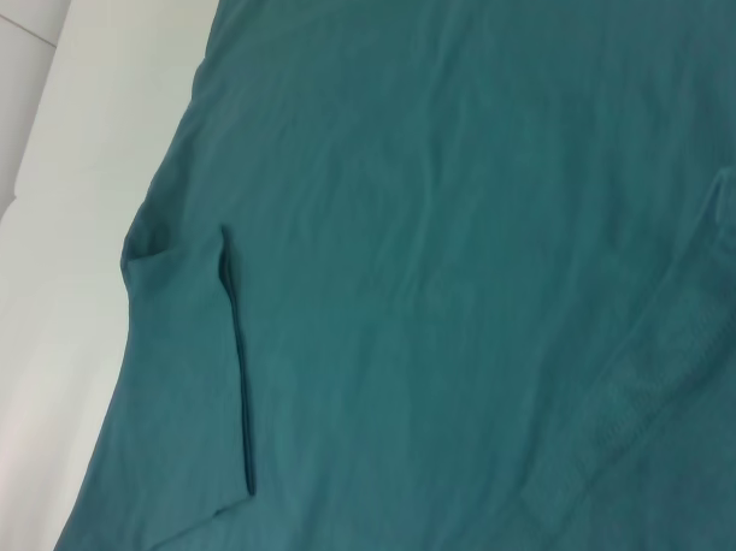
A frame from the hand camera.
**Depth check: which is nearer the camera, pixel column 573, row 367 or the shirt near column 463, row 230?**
pixel column 573, row 367

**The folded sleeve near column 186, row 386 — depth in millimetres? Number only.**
447

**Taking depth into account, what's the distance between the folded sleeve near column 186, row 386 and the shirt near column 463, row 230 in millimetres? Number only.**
209

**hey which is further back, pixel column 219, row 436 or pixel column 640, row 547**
pixel column 219, row 436

